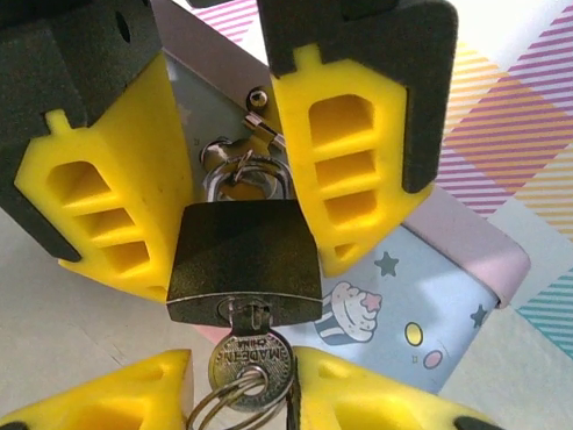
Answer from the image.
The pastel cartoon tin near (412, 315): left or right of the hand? The answer is right.
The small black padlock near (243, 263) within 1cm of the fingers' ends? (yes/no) no
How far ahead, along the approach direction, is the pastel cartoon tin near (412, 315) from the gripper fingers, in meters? 0.029m.
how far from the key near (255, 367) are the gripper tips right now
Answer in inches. Around 0.4in, I'd say.
